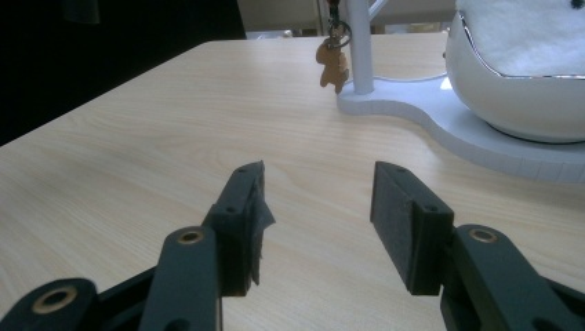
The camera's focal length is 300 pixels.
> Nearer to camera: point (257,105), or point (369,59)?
point (369,59)
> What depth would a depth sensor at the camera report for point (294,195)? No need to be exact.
9 inches
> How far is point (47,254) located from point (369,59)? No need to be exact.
13 inches
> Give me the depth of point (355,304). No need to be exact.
6 inches
